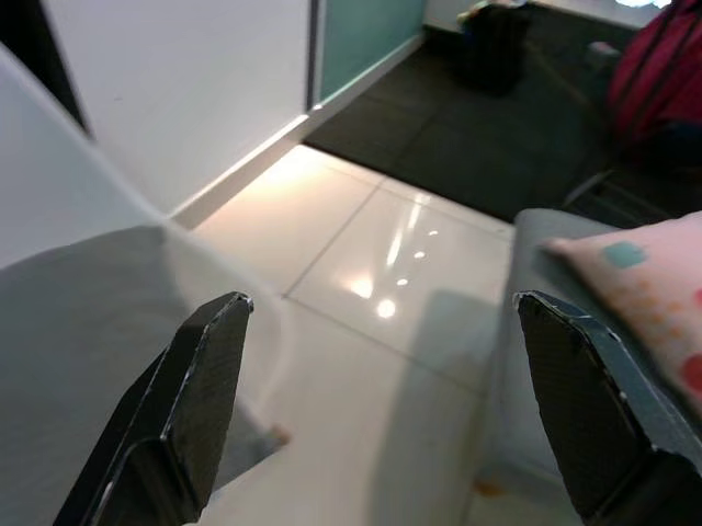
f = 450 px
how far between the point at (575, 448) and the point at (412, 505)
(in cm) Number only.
87.0
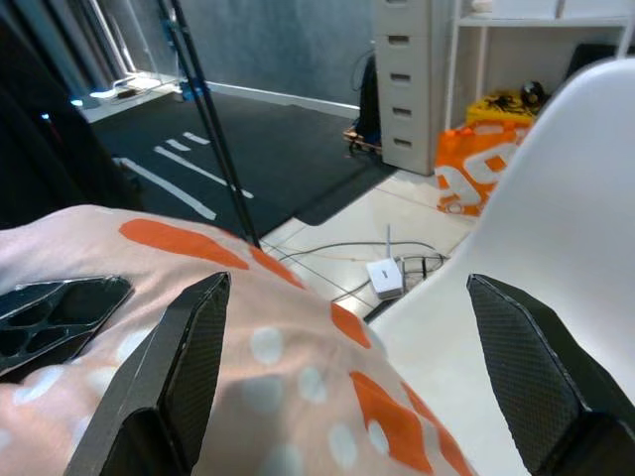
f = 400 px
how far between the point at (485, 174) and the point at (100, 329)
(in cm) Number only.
122.6
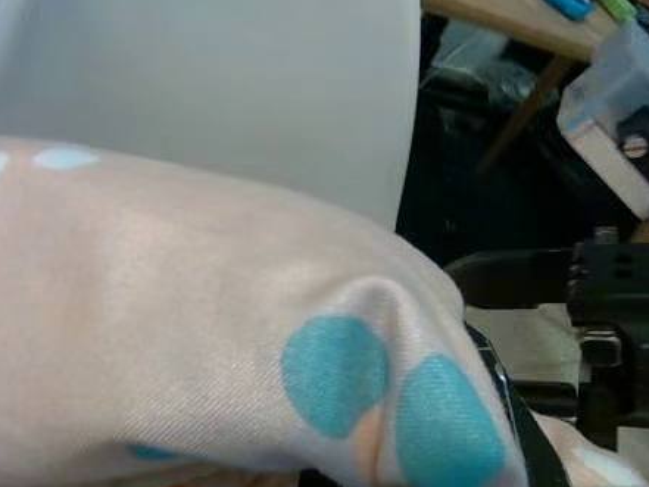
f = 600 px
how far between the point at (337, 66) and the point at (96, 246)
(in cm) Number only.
45.9
